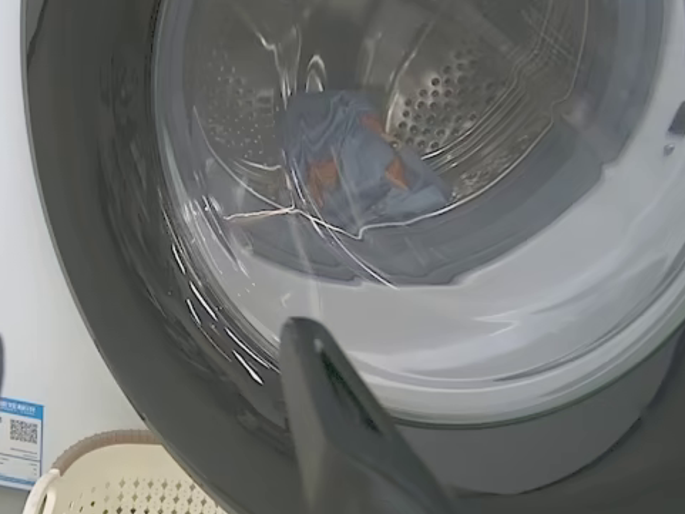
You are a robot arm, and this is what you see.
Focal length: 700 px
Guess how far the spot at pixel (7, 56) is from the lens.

Approximately 0.405 m.

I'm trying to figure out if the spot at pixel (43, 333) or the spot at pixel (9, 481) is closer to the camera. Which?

the spot at pixel (43, 333)

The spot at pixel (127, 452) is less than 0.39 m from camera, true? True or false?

False

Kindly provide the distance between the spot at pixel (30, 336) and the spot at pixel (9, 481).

My estimate is 0.177 m.

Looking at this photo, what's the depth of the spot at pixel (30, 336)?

0.515 m from the camera.

